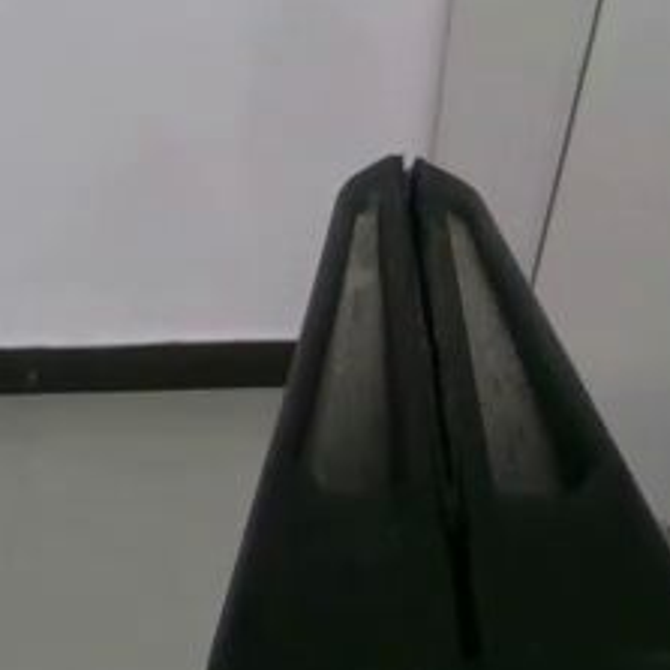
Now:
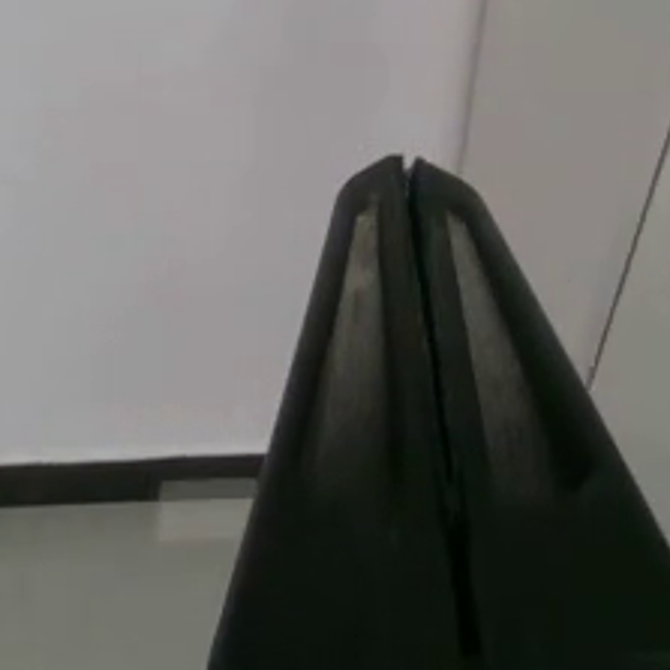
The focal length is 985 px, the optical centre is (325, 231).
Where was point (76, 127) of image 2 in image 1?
out of view
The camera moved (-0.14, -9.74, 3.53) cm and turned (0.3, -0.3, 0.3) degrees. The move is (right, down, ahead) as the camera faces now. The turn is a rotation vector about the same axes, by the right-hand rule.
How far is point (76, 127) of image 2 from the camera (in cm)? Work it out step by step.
In image 1: out of view, so can't triangulate
Depth by eye ≈ 64.5 cm
